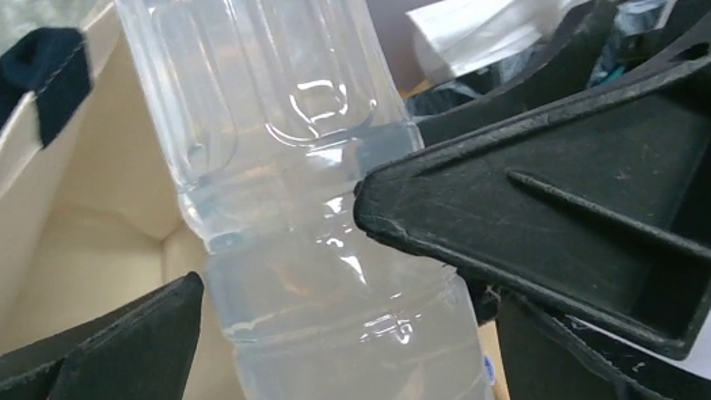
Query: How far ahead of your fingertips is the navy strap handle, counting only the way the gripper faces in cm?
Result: about 7.8 cm
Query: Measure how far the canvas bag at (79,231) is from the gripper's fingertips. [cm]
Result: about 34.5 cm
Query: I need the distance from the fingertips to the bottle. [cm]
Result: about 5.5 cm
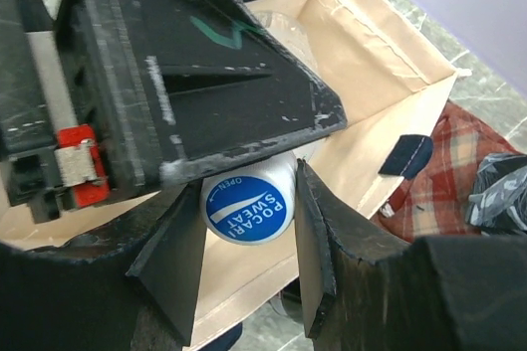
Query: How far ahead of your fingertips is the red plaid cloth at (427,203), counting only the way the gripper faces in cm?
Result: about 16.6 cm
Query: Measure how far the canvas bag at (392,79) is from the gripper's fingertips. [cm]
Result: about 23.1 cm
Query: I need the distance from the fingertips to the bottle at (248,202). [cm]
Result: about 2.7 cm
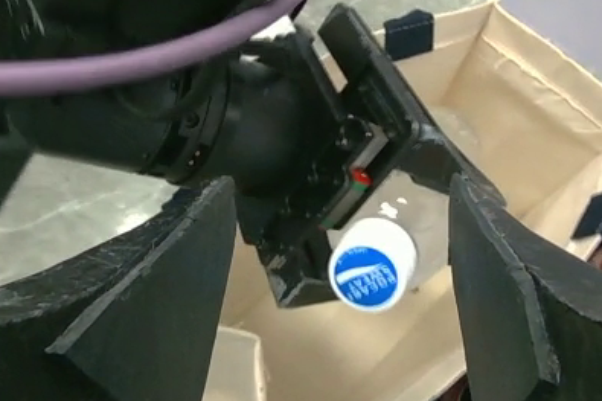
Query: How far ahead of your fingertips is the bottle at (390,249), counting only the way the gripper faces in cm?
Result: about 2.2 cm
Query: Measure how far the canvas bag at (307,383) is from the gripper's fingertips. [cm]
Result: about 42.7 cm
